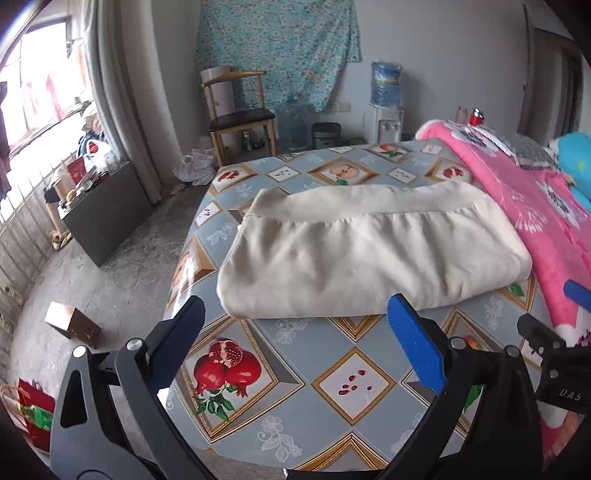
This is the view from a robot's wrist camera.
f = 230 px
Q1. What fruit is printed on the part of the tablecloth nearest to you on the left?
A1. Red pomegranates are printed there, inside a diamond-shaped frame.

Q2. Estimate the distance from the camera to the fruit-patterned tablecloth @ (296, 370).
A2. 8.7 inches

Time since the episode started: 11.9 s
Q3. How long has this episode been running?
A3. 11.9 seconds

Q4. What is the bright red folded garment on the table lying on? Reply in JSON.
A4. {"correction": "the folded garment on the table is cream, not bright red", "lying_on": "a patterned tablecloth"}

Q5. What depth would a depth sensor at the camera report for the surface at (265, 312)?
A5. 9.7 inches

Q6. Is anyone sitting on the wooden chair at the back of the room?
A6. No, the chair is empty.

